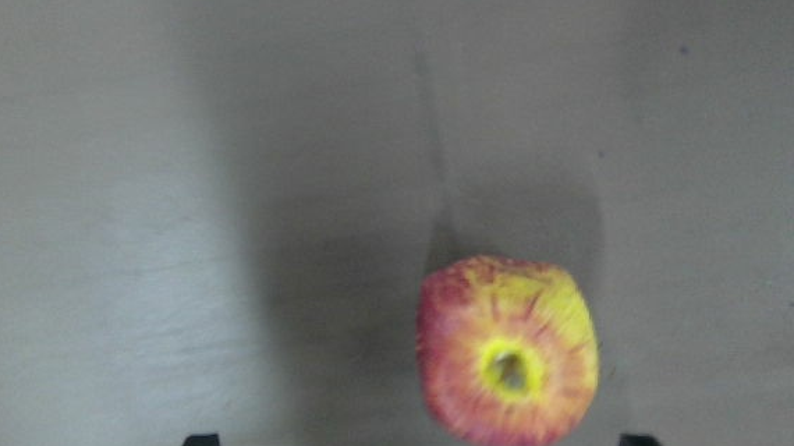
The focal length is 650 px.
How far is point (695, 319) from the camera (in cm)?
27.4
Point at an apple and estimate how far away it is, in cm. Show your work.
Location: (507, 349)
Edge pixels: (417, 352), (596, 352)
Size in pixels = 596 - 417 = 179 px
True size ≈ 6.0 cm
Depth = focal length · true size / size in pixels = 650 · 6.0 / 179 = 21.8 cm
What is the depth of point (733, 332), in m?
0.28
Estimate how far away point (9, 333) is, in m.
0.29
